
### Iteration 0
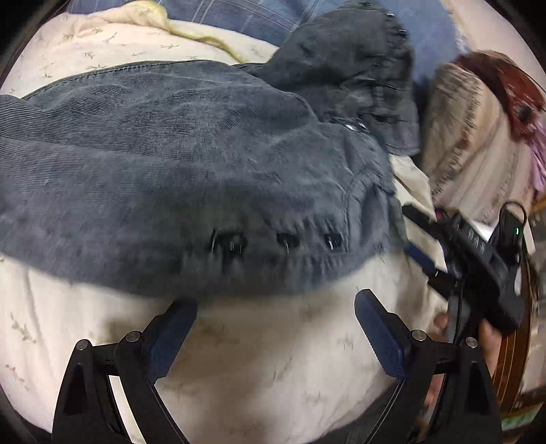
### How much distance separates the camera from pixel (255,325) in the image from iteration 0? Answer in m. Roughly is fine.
0.14 meters


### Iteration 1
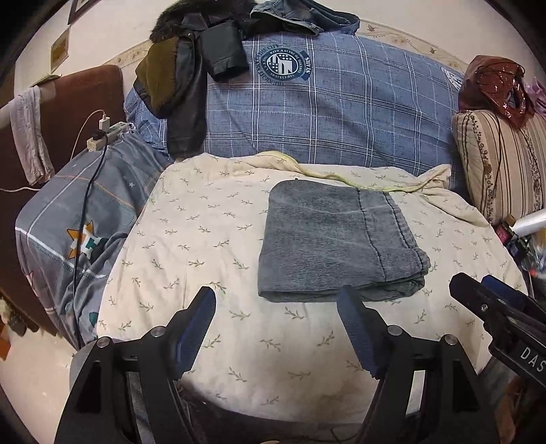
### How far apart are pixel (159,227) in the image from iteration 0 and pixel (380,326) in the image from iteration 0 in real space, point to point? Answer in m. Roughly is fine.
0.13 meters

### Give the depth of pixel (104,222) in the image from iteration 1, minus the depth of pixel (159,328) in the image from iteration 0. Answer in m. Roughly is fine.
0.28 meters

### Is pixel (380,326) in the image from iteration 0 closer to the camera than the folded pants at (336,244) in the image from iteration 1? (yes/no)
yes

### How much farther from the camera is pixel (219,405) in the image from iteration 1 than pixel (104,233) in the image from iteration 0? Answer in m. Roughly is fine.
0.08 meters

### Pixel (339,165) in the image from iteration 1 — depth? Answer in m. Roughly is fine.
0.53 meters

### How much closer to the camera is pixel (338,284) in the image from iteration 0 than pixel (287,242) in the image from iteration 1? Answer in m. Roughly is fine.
0.09 meters

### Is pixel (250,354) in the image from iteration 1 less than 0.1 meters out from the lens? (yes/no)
no

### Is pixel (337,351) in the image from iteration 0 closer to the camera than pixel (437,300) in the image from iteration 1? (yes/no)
yes

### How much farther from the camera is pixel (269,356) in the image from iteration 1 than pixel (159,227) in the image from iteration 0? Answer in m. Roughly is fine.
0.10 meters

